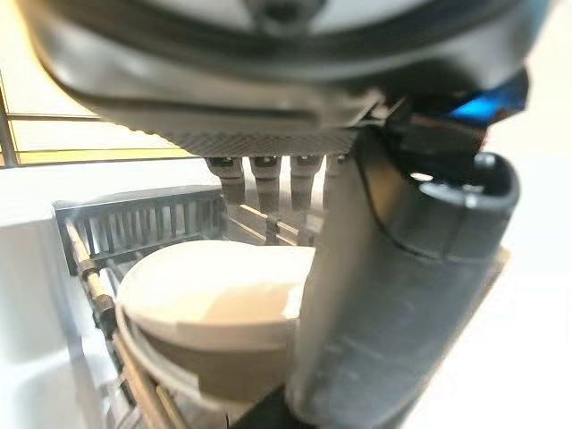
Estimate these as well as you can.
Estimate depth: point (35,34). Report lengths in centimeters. 4.4
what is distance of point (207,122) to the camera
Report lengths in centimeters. 6.3
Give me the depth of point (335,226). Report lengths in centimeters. 6.1
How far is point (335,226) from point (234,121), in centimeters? 3.4
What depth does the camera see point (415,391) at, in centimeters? 7.1
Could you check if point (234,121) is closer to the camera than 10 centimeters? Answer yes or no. yes
